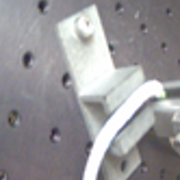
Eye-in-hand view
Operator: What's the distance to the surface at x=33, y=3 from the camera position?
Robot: 12.0 cm.
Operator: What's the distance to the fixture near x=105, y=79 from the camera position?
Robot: 13.3 cm.
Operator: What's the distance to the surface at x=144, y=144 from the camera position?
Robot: 16.2 cm.
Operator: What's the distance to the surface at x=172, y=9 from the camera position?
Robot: 18.3 cm.
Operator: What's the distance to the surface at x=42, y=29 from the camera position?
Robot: 12.2 cm.
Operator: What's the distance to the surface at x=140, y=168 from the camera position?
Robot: 16.0 cm.
